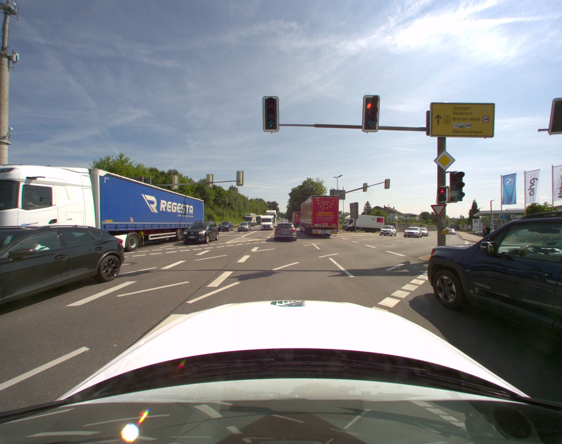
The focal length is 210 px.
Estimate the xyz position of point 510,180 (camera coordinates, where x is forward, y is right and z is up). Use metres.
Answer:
(25.27, 27.17, 4.76)

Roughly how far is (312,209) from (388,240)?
7.52 m

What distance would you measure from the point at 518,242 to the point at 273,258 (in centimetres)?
708

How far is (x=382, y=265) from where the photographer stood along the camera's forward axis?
24.2 feet

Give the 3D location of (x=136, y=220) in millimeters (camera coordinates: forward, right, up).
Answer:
(12250, -8662, -4)

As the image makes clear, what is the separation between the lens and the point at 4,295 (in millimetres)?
3502

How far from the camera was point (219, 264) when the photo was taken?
24.3ft

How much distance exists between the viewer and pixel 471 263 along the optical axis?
3.20 metres

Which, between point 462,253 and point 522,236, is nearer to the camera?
point 522,236

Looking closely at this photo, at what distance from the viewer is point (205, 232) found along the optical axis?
49.9 feet

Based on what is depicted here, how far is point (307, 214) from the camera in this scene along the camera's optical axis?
2374 centimetres

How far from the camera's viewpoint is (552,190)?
22.1 m

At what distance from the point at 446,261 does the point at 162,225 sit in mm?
16073

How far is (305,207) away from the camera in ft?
86.6

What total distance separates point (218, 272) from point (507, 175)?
35.7m

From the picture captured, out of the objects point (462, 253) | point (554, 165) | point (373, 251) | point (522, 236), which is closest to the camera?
point (522, 236)

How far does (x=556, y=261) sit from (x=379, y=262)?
18.5 ft

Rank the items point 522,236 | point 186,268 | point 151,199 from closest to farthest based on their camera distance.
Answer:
point 522,236 → point 186,268 → point 151,199

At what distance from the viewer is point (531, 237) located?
2.63 metres

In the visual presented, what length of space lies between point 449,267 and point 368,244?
461 inches

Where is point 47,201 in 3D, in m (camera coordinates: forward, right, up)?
(8.10, -9.16, 0.72)

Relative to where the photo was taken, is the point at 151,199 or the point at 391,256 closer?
the point at 391,256
